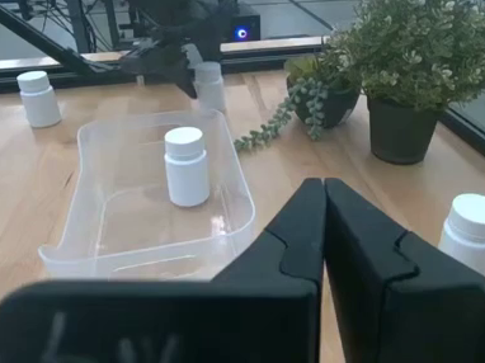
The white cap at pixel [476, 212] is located 227 mm from the end effector's fingertips.
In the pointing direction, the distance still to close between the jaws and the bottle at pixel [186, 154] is 250 mm.
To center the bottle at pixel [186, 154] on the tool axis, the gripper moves 97 mm to the left and 93 mm down.
